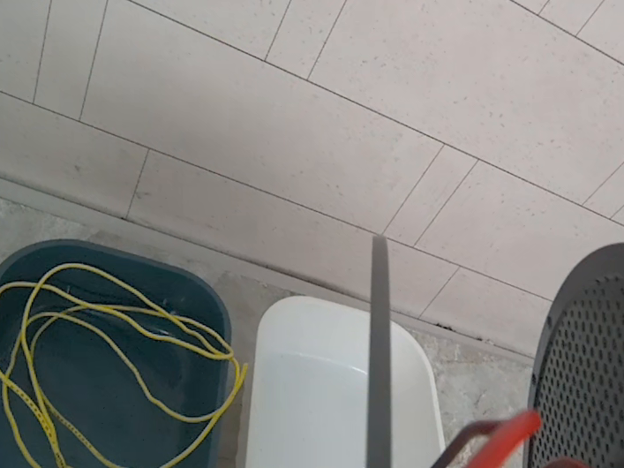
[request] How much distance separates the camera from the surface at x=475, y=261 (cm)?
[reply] 62.2 cm.
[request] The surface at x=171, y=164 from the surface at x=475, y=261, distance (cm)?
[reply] 32.2 cm.
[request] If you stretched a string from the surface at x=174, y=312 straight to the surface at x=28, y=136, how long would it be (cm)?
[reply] 20.4 cm.
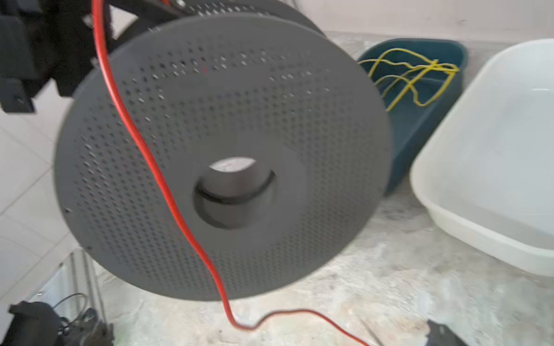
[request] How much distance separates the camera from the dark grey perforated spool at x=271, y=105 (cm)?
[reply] 16.0 cm.
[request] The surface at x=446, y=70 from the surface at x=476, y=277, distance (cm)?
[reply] 23.2 cm.
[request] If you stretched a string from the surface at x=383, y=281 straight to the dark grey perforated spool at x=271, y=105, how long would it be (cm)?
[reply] 27.4 cm.
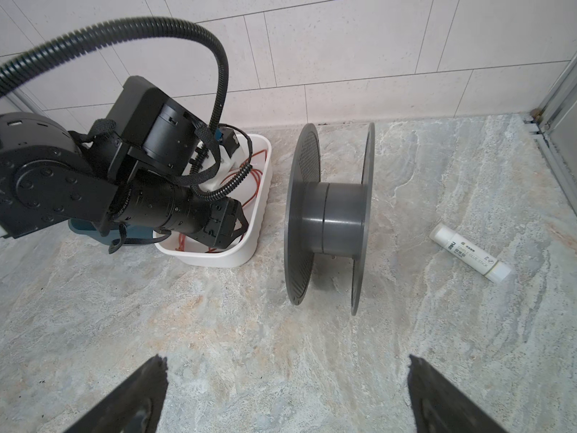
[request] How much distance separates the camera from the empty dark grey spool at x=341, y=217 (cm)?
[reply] 25.6 cm.
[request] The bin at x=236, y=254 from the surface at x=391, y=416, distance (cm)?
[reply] 26.5 cm.
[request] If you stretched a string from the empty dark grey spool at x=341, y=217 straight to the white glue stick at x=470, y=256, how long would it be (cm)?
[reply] 20.4 cm.
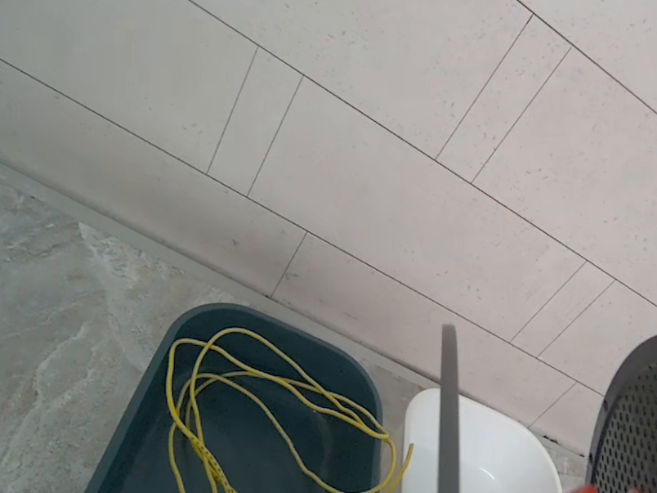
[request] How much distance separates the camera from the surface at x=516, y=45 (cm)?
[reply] 39.7 cm.
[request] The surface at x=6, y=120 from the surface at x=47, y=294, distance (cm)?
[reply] 16.0 cm.
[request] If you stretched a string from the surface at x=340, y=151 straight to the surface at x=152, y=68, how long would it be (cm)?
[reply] 15.3 cm.
